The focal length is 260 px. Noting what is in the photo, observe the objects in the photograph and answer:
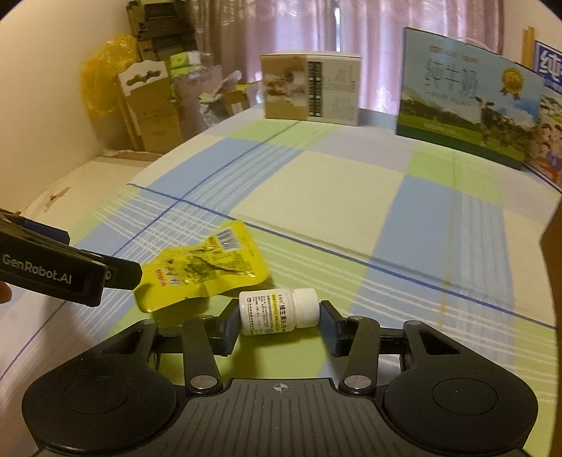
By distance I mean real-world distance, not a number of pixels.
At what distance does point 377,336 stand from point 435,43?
17.15 inches

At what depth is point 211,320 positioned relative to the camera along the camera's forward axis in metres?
0.10

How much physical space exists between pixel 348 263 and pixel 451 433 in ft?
0.57

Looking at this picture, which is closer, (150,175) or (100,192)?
(150,175)

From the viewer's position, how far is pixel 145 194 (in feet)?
0.99

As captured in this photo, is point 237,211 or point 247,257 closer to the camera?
point 247,257

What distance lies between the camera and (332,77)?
0.38m

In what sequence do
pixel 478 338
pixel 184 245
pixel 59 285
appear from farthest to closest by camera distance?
pixel 184 245 > pixel 478 338 > pixel 59 285

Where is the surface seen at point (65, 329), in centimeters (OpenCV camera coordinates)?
(-18.2, 7.3, 15.9)

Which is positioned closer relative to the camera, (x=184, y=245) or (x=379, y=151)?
(x=184, y=245)

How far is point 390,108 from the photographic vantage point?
45.37 inches

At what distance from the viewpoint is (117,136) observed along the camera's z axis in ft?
3.81

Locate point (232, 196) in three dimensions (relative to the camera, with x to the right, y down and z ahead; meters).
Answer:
(-0.052, -0.051, 0.281)

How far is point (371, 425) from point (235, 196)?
0.26 metres

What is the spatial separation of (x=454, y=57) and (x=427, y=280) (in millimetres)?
361

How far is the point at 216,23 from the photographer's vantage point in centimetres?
120.0

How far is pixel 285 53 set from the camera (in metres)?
0.38

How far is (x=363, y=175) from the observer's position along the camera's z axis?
0.30 m

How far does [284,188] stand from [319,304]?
0.585 feet

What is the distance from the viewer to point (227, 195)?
283 millimetres

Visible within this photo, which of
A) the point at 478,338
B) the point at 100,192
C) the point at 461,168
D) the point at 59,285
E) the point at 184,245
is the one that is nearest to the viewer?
the point at 59,285

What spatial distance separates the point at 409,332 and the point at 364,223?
16.8cm

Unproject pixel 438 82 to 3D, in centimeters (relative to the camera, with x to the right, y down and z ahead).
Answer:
(25.3, -25.6, 30.4)
